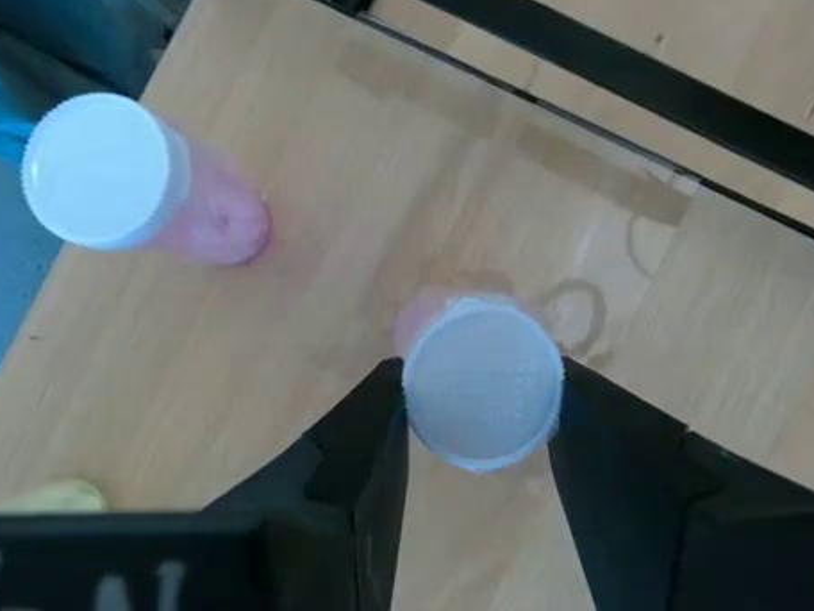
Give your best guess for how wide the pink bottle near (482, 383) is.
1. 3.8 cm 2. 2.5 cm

2. 2.5 cm

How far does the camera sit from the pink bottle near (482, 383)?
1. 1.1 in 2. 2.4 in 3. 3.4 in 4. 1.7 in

3. 3.4 in

